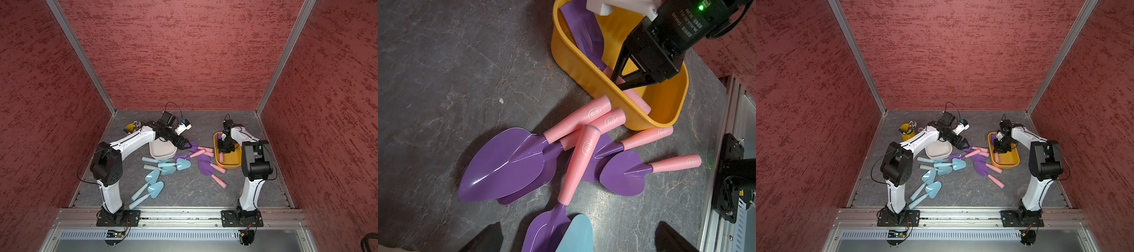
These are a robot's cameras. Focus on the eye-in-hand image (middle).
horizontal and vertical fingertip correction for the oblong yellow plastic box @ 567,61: 0.013 m left / 0.079 m up
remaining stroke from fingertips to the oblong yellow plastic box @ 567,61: 0.201 m
